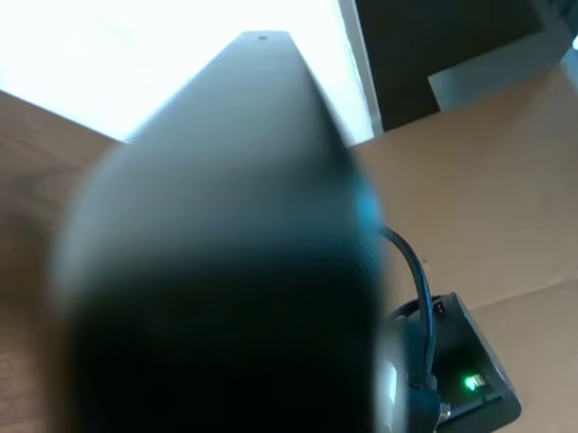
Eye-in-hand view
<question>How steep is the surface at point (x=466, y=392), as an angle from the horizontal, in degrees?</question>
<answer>Around 85 degrees</answer>
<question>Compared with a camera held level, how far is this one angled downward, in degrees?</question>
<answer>Around 11 degrees</answer>
